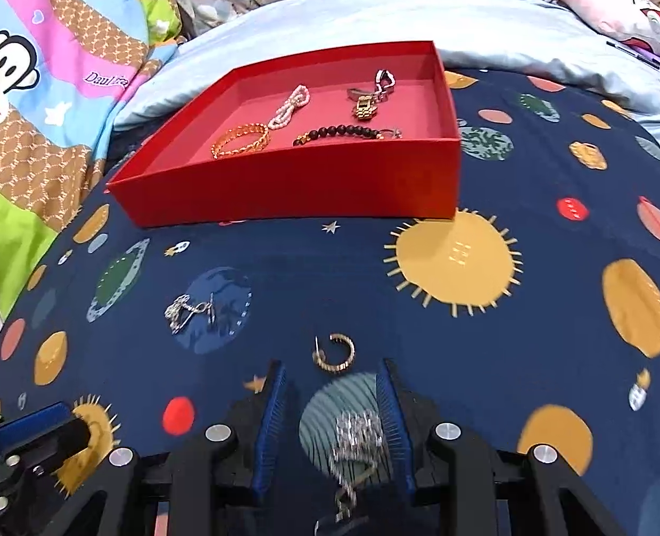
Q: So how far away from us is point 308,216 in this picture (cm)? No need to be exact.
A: 20 centimetres
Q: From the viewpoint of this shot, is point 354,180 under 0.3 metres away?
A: Yes
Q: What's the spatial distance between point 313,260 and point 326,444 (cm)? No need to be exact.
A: 9 centimetres
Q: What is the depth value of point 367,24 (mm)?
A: 437 millimetres
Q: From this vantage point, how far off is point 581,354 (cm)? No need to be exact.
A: 11 centimetres
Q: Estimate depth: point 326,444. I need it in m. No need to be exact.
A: 0.12 metres
